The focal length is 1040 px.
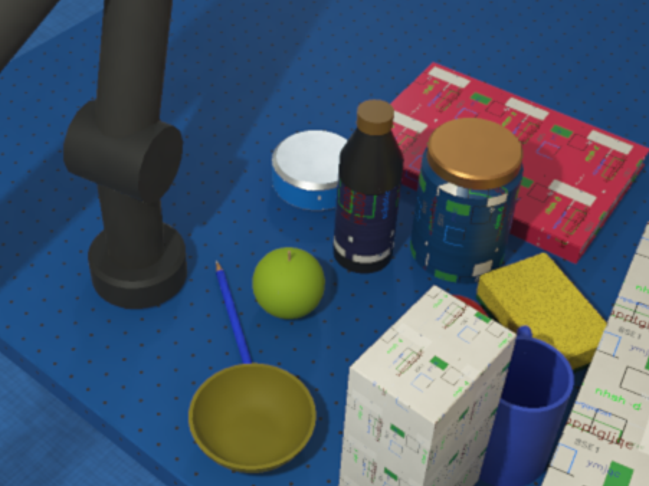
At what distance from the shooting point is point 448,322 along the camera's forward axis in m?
0.672

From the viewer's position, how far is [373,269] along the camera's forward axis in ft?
3.066

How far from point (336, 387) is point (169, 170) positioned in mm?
222

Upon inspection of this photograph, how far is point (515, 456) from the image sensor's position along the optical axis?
0.758m

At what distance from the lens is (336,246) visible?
936mm

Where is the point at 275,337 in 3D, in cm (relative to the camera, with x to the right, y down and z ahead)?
(-4.2, 8.0, 88.1)

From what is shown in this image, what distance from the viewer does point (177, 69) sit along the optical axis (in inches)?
44.87

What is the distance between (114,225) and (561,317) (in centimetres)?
37.8

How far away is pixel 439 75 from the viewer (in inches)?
43.85

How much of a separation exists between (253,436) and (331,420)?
6.4cm

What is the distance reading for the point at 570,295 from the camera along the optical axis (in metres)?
0.888

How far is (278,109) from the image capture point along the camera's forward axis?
1.096 meters

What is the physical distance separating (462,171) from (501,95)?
27.6 cm

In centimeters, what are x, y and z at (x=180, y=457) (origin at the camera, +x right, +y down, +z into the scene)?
(-11.0, 16.5, 79.5)

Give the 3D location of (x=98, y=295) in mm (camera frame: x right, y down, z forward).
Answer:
(-198, 46, 906)

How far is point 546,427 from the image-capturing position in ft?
2.419

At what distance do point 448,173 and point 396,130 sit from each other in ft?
0.682

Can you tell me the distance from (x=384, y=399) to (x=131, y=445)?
0.261 m
